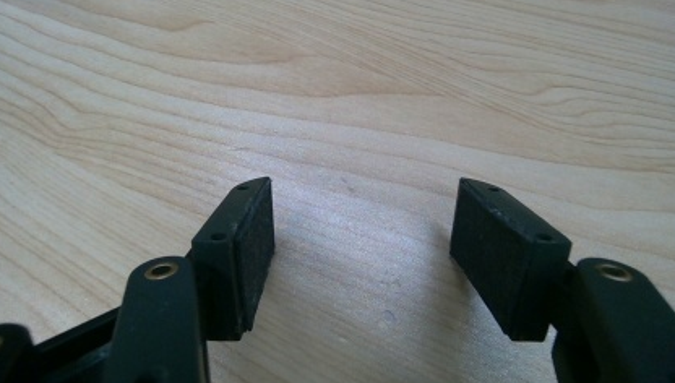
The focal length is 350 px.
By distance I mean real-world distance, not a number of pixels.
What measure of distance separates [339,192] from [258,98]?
5.3 cm

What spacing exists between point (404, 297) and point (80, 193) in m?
0.115

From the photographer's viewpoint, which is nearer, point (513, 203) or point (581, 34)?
point (513, 203)

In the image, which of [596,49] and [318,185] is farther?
[596,49]

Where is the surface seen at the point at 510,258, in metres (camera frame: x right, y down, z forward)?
(0.036, 0.014, 0.072)

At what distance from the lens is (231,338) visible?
7.1 cm

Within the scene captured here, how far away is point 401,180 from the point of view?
0.124 metres

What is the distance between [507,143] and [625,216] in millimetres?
44

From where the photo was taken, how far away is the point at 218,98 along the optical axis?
0.141m

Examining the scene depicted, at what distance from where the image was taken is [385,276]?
0.356ft

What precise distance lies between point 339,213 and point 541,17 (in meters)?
0.139

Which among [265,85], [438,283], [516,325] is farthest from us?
[265,85]

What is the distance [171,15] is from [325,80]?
0.278 ft

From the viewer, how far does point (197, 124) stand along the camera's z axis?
135 mm

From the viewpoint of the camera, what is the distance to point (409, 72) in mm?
148

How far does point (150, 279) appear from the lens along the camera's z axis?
0.197ft

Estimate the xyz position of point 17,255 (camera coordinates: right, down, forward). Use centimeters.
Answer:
(-10.1, 2.0, 11.0)

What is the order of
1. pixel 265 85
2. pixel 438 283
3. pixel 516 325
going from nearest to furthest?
pixel 516 325
pixel 438 283
pixel 265 85

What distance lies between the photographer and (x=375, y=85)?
5.71 inches

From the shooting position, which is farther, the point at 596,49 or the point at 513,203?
the point at 596,49

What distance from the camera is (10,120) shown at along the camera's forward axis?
0.445 ft

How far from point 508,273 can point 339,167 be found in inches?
2.71

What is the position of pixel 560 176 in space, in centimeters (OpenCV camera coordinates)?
(7.9, -0.5, 12.5)
